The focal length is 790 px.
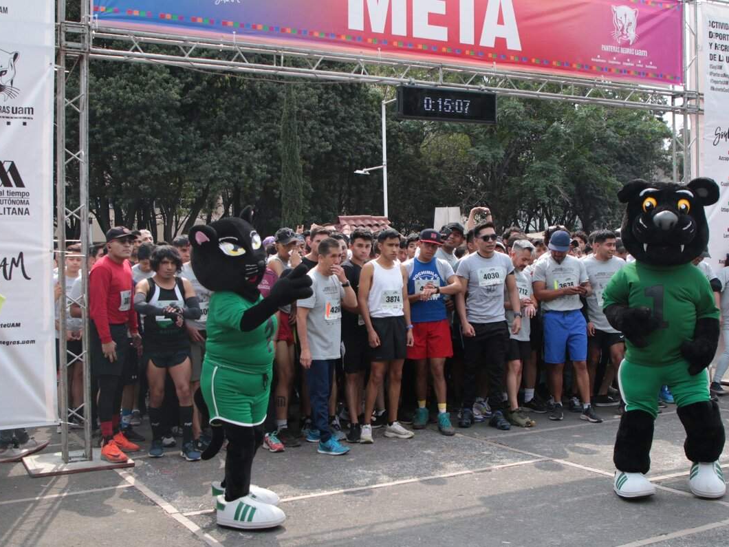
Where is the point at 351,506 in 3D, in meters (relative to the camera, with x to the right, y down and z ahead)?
(-0.10, 1.68, 5.74)

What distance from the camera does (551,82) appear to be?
33.6ft

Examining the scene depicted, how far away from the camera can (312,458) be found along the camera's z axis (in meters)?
7.14

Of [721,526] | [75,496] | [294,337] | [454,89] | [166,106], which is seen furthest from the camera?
[166,106]

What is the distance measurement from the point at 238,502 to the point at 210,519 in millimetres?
405

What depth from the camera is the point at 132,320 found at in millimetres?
7644

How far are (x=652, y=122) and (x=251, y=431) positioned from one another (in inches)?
1254

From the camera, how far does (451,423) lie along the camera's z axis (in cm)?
851

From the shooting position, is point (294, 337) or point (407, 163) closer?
point (294, 337)

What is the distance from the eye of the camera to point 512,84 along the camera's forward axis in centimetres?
985

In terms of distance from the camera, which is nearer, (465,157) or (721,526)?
(721,526)

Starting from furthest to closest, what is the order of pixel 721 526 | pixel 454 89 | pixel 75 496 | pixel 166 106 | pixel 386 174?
1. pixel 386 174
2. pixel 166 106
3. pixel 454 89
4. pixel 75 496
5. pixel 721 526

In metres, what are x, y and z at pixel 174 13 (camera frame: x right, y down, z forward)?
(-1.92, -2.62, 8.04)

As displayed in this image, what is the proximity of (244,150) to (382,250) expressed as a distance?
18678mm

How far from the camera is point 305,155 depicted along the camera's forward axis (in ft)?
95.2

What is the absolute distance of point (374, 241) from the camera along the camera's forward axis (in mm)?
9632

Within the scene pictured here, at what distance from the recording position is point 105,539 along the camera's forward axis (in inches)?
202

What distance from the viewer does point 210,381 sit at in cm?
530

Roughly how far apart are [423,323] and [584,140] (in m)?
26.6

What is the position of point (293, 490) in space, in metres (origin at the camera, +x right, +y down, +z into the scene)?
(-0.55, 1.68, 6.15)

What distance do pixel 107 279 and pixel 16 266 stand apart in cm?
103

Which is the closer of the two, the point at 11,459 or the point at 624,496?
the point at 624,496

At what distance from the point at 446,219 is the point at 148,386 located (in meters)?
10.8
